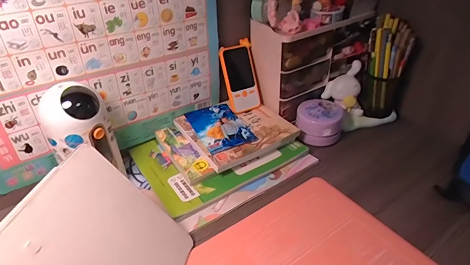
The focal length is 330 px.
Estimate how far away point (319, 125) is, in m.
0.577
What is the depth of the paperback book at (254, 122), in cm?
58.5
